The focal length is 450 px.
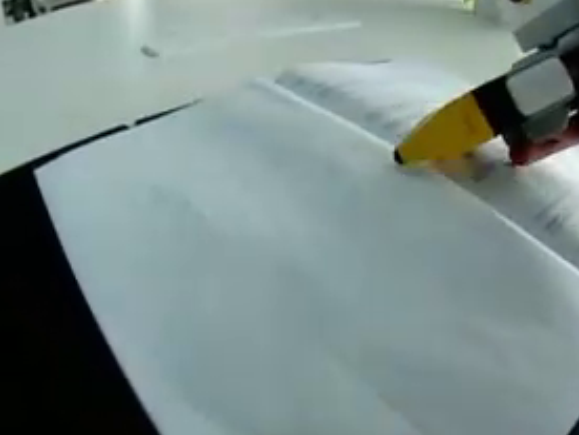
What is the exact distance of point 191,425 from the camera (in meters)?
0.13

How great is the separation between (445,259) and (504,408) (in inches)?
2.88

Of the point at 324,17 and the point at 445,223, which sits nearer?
the point at 445,223

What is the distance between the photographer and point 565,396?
13.1cm

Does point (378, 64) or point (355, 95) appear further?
point (378, 64)

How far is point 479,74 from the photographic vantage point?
0.44 meters

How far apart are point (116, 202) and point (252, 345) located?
0.388 ft

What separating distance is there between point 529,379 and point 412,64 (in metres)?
0.36

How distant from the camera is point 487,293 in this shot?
0.560 feet

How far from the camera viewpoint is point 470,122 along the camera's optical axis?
0.660ft

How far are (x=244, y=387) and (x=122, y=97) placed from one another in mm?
290

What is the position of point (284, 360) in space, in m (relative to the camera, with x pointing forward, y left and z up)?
(0.148, 0.002, -0.049)

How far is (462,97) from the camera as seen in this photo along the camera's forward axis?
0.655ft

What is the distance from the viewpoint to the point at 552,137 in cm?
22.4

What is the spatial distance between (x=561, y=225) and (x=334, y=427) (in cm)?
16.5

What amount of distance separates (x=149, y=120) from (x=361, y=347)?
0.23 meters

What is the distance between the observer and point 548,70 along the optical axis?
181mm

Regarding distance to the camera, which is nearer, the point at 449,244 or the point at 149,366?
the point at 149,366

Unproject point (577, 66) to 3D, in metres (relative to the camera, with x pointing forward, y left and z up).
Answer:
(0.182, -0.144, 0.083)

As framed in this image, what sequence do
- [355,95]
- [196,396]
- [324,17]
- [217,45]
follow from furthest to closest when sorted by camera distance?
[324,17]
[217,45]
[355,95]
[196,396]

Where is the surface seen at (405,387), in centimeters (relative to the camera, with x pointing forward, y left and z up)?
(13.8, -4.0, -5.7)

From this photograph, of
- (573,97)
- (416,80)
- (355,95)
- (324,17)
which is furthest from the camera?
(324,17)

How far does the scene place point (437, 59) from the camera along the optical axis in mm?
465
